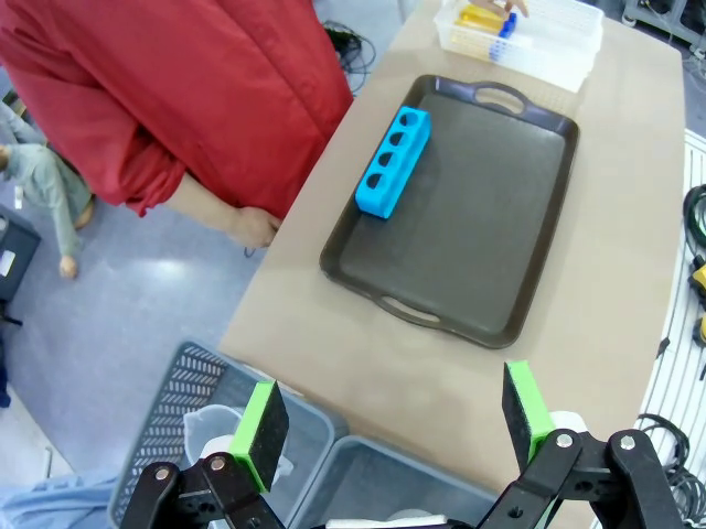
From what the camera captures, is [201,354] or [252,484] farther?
[201,354]

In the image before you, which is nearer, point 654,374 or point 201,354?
point 201,354

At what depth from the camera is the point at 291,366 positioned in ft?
1.789

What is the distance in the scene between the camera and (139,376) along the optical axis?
1.609 m

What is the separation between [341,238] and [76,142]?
0.395 metres

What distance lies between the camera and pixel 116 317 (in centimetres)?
172.9

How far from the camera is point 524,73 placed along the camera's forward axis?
619 millimetres

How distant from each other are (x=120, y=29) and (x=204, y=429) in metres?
0.491

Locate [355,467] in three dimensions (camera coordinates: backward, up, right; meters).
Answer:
(-0.479, -0.257, 0.000)

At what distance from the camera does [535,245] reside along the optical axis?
0.522 meters

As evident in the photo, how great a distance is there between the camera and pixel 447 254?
546 mm

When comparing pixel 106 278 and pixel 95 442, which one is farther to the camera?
pixel 106 278

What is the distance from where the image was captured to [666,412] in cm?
52.0

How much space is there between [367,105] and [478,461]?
1.915 ft

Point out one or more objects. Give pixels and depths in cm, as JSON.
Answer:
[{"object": "rack", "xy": [393, 162], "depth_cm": 55.5}]

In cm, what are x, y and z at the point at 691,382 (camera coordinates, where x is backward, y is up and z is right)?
(-52.2, -20.5, 61.0)

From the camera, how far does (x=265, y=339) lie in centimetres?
56.5

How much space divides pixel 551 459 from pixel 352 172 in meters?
0.578
